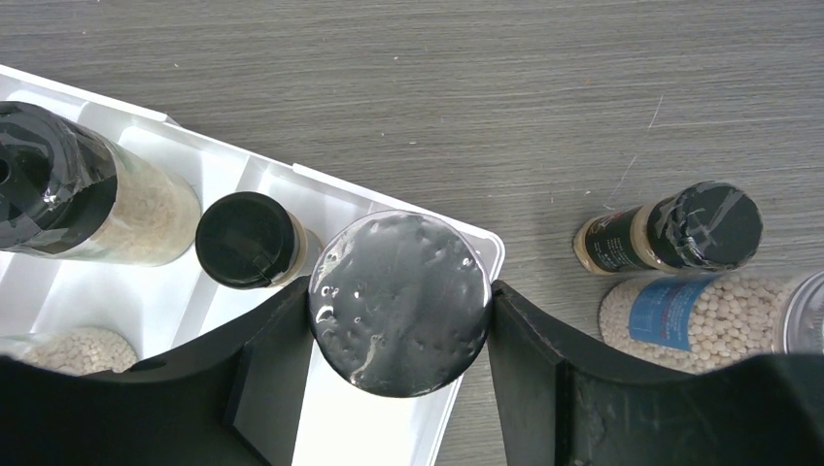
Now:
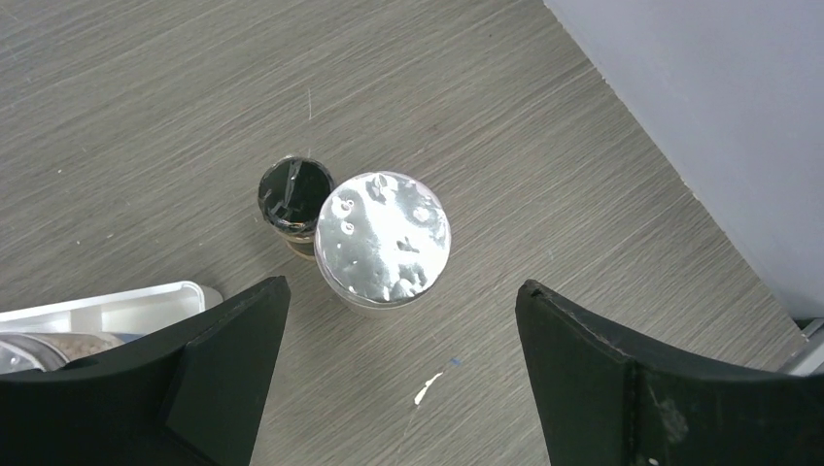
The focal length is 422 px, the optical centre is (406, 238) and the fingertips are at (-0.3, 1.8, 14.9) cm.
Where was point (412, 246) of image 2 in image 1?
out of view
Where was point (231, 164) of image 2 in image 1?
[552, 133]
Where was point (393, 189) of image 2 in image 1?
out of view
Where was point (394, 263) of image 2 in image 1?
out of view
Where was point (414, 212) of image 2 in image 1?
out of view
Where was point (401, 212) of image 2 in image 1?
out of view
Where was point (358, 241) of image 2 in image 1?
out of view
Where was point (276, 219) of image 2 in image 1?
[689, 242]
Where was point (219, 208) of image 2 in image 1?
[522, 170]
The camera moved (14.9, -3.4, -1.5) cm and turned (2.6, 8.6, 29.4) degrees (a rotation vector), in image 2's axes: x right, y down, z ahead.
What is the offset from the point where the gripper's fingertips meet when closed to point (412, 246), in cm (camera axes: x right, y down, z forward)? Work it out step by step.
Match in image 1: out of view, so can't triangulate
Estimated depth ≈ 17.2 cm
Right of the camera = (x - centre x) · depth / focal length = (412 - 406) · 17.2 / 422 = 0.2 cm
Down from the camera = (y - centre y) · depth / focal length = (246 - 238) · 17.2 / 422 = 0.3 cm
Offset = (right, down, depth) - fingertips = (0.2, 0.3, 17.2) - (-0.3, 1.8, 14.9) = (0.5, -1.5, 2.3) cm
Is that point where the fingertips would close? no
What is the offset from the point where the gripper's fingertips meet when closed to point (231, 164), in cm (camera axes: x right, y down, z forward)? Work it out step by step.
Match in image 1: (552, 133)
Lens distortion: small
Corrected for the turn = (552, 133) rotated by (-2.6, -8.6, -29.4) degrees = (424, 115)
Parallax in x = 424 - 231 = 193 px
Pixels from centre = 424 - 406 = 18 px
Depth = (focal length · move right - pixels from centre · move ahead) / parallax = (422 · 14.9 - 18 · (-1.5)) / 193 = (6287.8 - (-27)) / 193 = 6314.8 / 193 = 32.7 cm
Right of the camera ≈ -13.7 cm
Down from the camera ≈ -5.8 cm
Offset = (right, down, depth) - fingertips = (-13.7, -5.8, 32.7) - (-0.3, 1.8, 14.9) = (-13.4, -7.6, 17.8) cm
Is that point where the fingertips would close? no
